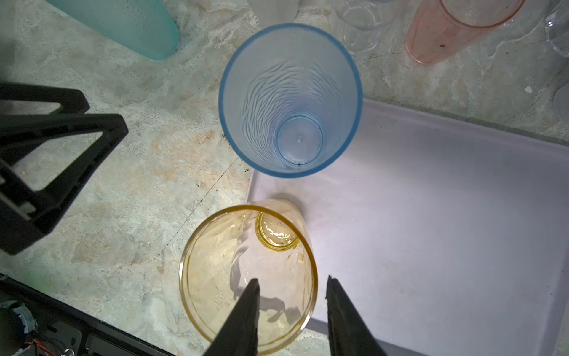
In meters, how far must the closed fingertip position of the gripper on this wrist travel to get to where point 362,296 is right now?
0.198

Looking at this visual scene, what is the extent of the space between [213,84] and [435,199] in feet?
1.015

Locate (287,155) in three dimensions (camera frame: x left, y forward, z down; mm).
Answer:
(5, 257, -24)

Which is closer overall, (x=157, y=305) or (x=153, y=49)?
(x=153, y=49)

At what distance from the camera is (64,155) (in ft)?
0.921

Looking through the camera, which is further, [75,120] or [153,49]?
[153,49]

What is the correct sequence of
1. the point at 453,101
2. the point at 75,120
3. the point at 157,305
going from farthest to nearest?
the point at 157,305
the point at 453,101
the point at 75,120

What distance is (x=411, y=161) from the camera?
24.2 centimetres

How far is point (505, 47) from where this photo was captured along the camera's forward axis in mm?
236

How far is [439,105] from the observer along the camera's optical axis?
0.242 m

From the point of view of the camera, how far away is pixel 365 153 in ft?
0.809

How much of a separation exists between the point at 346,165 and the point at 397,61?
0.439 ft

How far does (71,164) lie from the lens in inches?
5.03

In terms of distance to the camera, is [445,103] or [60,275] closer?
[445,103]

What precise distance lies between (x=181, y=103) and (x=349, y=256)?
287mm

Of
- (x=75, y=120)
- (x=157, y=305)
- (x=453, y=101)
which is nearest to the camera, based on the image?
(x=75, y=120)

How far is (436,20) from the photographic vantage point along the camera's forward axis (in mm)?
179

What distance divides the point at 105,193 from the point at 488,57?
1.698 feet

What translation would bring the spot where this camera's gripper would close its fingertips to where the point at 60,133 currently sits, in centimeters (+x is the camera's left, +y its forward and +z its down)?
(13.0, 1.9, -7.2)

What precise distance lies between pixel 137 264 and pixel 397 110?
38.9 cm

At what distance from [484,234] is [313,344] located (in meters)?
0.242

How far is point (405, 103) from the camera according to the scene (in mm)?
246

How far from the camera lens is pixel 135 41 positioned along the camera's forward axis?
22.4cm

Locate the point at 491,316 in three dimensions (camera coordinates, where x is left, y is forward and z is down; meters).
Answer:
(-0.236, 0.237, 0.157)

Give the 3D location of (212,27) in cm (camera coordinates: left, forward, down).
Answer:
(10.5, 26.4, -18.3)

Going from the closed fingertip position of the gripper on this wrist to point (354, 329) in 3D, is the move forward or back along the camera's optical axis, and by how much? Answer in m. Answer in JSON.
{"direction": "back", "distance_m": 0.030}

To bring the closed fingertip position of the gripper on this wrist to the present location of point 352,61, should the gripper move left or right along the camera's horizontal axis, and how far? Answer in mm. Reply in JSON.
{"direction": "right", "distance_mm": 34}
